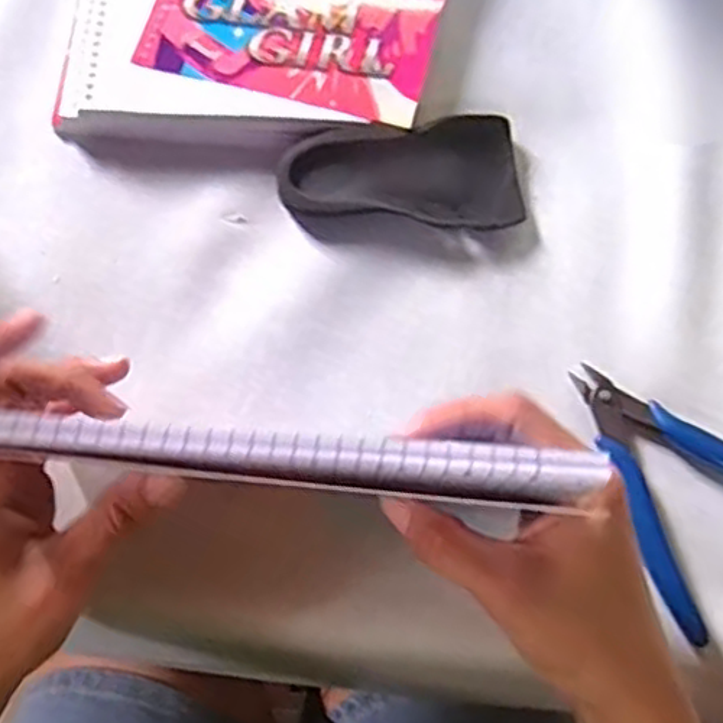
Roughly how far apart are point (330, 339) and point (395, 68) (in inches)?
5.63

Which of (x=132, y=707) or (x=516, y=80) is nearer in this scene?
(x=516, y=80)

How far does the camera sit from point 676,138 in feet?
1.482

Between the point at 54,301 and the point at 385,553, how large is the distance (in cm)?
19.7

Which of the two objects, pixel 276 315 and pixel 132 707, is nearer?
pixel 276 315

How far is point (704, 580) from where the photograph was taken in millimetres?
385

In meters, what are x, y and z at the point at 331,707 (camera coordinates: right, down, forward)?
(-0.020, 0.215, 0.541)

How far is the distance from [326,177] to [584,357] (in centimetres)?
15.2

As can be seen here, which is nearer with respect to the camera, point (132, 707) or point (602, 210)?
point (602, 210)

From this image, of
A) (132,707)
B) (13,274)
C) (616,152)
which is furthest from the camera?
(132,707)

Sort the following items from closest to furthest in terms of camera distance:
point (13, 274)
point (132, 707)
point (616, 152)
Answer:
point (13, 274)
point (616, 152)
point (132, 707)

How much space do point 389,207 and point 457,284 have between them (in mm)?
50

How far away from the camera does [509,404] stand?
12.25 inches

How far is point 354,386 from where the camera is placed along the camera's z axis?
402mm

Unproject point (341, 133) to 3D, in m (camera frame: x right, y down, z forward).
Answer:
(-0.010, -0.113, 0.417)

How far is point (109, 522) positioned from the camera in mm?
297

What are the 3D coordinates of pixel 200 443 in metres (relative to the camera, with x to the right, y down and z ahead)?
(-0.047, 0.023, 0.246)

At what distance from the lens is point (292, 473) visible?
24.9cm

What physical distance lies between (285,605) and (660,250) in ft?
0.812

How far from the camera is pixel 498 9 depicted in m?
0.465

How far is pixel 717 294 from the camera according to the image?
16.63 inches

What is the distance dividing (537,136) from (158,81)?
19.7 cm

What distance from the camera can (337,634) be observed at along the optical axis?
0.380 meters
